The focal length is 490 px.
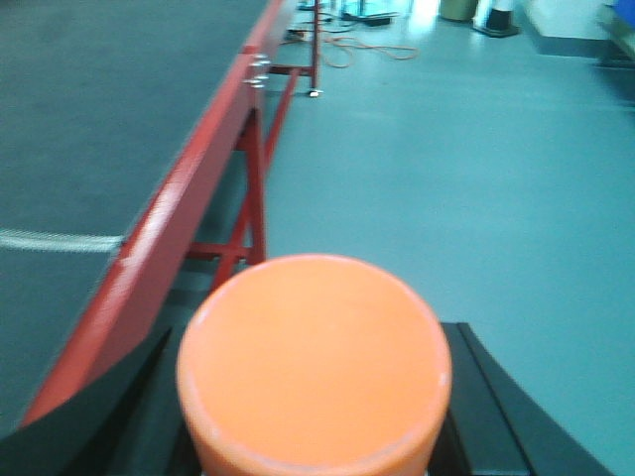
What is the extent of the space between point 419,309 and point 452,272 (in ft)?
5.197

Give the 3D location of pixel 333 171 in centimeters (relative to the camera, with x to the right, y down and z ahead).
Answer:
(11.3, -18.9, 201.8)

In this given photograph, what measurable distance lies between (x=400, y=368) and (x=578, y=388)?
1.469 meters

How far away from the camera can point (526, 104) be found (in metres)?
2.439

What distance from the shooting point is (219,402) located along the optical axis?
8.3 cm

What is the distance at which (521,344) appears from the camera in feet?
4.613

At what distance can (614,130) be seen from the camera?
2.272 m

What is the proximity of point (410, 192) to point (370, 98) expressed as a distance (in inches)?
29.85

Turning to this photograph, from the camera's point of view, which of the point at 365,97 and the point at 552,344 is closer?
the point at 552,344

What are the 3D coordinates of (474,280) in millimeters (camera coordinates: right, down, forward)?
(540, 203, 1582)

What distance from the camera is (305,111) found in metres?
2.376

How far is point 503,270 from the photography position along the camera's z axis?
161.8cm

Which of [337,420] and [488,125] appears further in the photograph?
[488,125]

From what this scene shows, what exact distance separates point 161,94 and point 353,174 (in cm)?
119.1

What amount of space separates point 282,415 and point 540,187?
2087mm

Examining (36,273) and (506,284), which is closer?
(36,273)

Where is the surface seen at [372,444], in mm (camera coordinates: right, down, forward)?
(10, 35, 77)

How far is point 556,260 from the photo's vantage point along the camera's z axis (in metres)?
1.657

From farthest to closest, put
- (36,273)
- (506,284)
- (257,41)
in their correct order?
(506,284) → (257,41) → (36,273)

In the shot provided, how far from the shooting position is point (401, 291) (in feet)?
0.337

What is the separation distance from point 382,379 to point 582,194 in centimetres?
211.7

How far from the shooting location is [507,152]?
2.133m

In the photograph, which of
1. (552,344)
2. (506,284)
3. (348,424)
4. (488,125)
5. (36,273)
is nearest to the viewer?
(348,424)
